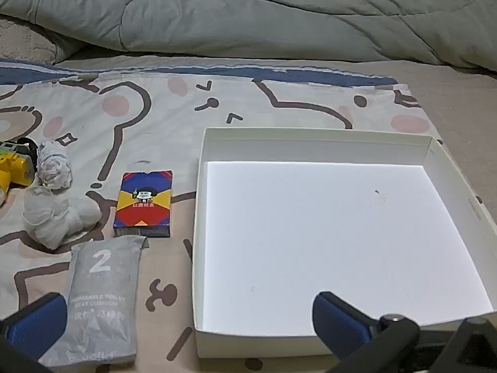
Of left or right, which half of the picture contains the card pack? left
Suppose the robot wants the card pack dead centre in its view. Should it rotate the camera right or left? left
